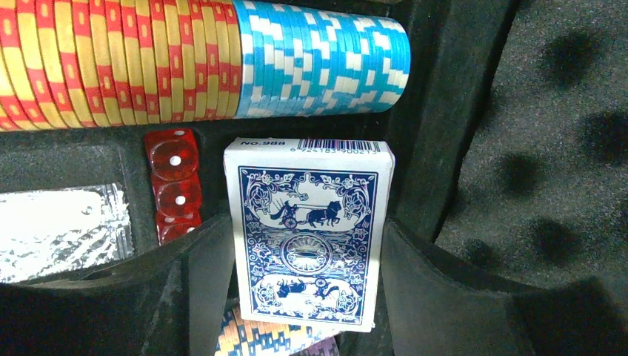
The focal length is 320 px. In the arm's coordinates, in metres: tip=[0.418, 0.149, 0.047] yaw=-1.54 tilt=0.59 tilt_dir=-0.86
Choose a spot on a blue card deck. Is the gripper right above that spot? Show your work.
Blue card deck: at (308, 229)
Where the gripper would land: (307, 216)
Gap right in the image ≈ -0.006 m
Gap up in the image ≈ 0.004 m
Image right, in the arm's axes = (cos(yaw), sin(yaw)) = (cos(-1.54), sin(-1.54)) = (0.031, -1.000)
Image up, in the arm's axes = (-sin(yaw), cos(yaw)) = (1.000, 0.031)
Move = gap right × image right + gap up × image up = -0.006 × (0.031, -1.000) + 0.004 × (1.000, 0.031) = (0.004, 0.006) m
Goal = tip + move = (0.418, 0.149) + (0.004, 0.006) = (0.422, 0.155) m
Distance to move = √(0.004² + 0.006²) = 0.007 m
Lined up (within 0.02 m)? 0.007 < 0.02, so yes
